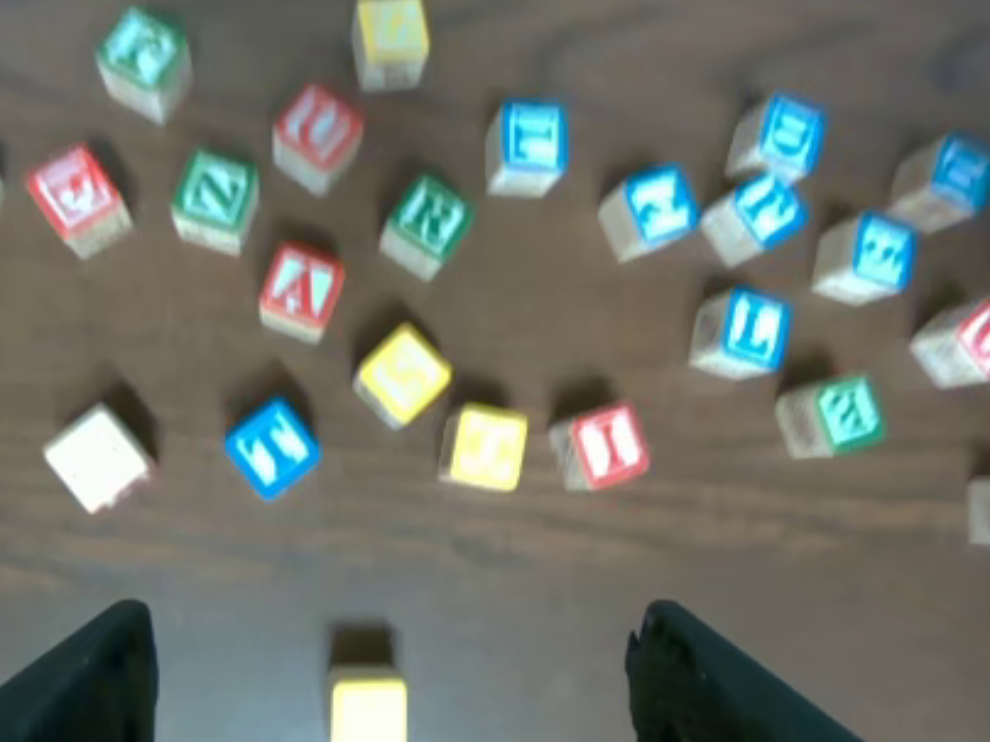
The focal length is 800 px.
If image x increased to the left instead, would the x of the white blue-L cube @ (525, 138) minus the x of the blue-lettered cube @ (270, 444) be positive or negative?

Negative

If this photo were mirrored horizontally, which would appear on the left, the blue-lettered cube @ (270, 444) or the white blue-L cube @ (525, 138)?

The white blue-L cube

